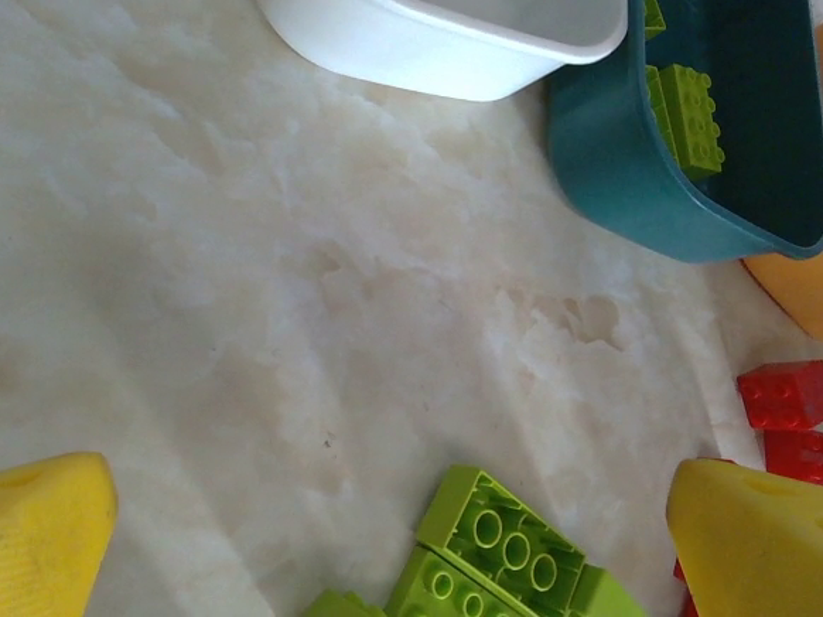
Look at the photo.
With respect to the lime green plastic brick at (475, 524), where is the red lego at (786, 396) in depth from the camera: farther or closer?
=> farther
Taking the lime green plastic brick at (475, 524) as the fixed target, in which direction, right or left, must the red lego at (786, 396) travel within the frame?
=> left
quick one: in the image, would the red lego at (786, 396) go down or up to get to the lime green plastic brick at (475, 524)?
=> down
